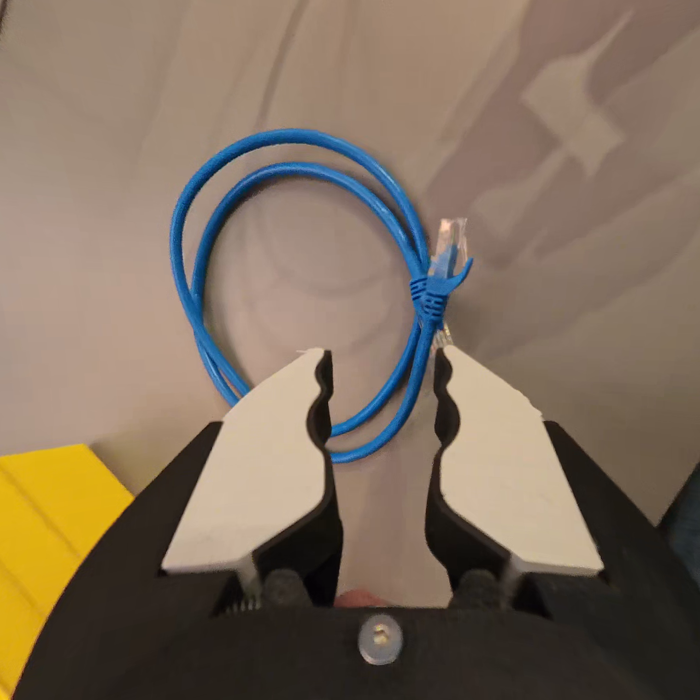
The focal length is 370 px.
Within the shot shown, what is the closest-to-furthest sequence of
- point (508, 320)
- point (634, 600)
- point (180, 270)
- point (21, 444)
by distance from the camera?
point (634, 600) < point (508, 320) < point (180, 270) < point (21, 444)

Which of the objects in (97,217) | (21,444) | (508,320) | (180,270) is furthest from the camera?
(21,444)

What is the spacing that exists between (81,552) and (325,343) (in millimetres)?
156

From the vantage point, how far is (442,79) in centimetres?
18.6

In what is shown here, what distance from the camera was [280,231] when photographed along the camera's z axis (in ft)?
0.695

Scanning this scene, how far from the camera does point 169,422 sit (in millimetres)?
235

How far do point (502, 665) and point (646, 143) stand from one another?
20.8 cm

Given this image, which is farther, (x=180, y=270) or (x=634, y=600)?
(x=180, y=270)

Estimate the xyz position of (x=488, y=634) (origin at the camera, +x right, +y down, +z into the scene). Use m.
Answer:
(0.018, 0.038, 0.044)

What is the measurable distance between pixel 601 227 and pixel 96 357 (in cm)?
29.2

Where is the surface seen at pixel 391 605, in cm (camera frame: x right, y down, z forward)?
(2.4, 14.4, 19.4)

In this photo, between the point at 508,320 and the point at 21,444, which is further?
the point at 21,444

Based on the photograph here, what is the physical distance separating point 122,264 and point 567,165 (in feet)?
0.815

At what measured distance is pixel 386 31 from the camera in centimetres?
19.4

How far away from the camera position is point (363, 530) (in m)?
0.199

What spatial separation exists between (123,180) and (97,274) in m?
0.057

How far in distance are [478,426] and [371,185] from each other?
0.152 meters

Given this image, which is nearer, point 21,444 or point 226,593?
point 226,593

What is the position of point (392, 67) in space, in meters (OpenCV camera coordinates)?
(0.022, -0.136, 0.193)

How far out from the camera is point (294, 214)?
0.687 ft

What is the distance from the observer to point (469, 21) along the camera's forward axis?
0.599 ft

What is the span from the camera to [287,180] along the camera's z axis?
0.210 meters

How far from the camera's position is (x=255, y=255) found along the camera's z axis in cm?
21.6
